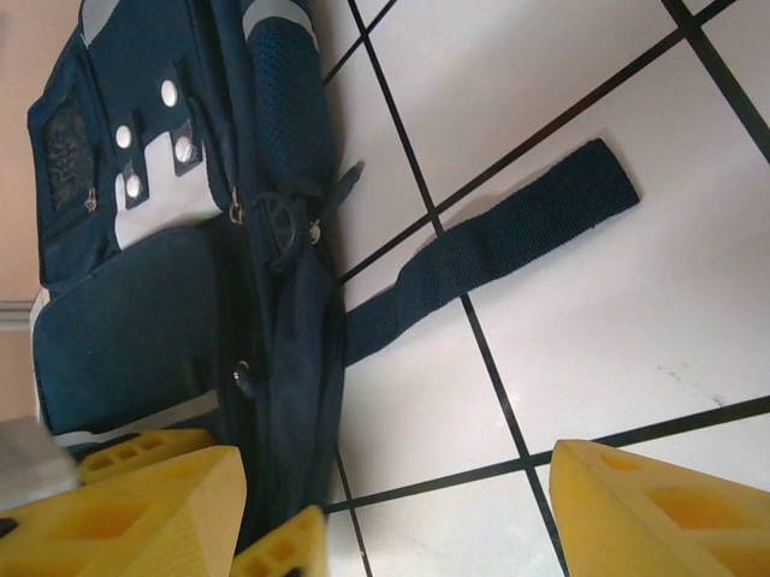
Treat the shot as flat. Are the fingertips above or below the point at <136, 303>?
Below

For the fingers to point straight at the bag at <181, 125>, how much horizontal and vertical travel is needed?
Left by 5 inches; up by 2 inches

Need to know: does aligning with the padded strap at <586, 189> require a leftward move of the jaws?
Nope

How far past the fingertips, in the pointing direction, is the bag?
Approximately 8 inches

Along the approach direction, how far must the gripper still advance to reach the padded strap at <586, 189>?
Approximately 3 inches

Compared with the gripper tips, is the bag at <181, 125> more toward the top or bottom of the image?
Top

